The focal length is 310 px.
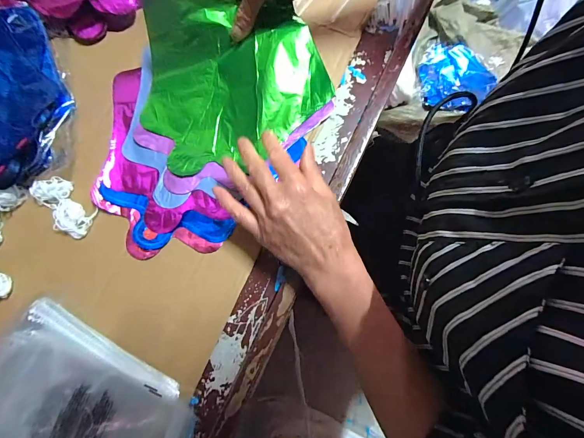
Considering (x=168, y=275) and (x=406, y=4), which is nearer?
(x=168, y=275)

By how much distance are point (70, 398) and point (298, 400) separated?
27.47 inches

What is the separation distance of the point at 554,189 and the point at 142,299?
379 millimetres

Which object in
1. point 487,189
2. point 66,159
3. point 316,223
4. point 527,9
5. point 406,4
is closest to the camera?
point 487,189

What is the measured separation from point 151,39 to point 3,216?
0.884 feet

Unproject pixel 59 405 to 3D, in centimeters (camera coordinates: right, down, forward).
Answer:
(-23.3, 18.7, 30.4)

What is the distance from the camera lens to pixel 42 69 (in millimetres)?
386

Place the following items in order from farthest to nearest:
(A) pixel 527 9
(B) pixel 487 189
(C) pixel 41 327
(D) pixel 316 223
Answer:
1. (A) pixel 527 9
2. (C) pixel 41 327
3. (D) pixel 316 223
4. (B) pixel 487 189

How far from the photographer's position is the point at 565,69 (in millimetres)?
187

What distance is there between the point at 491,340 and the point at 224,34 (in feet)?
1.330

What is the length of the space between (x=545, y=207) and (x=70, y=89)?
0.499 meters

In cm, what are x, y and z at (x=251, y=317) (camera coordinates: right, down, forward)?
(-4.5, 10.9, 33.9)

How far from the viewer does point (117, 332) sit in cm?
34.3

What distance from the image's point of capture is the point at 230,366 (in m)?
0.327

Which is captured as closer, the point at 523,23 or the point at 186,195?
the point at 186,195

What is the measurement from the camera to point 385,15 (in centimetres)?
42.0

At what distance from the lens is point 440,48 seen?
95.4cm

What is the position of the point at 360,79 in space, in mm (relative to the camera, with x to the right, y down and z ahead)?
(91, -183, 402)

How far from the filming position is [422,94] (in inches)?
36.25

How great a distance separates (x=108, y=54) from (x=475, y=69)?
39.40 inches

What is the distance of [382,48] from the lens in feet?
1.346

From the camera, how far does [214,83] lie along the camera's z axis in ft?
1.273

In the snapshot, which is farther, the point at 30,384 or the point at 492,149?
the point at 30,384
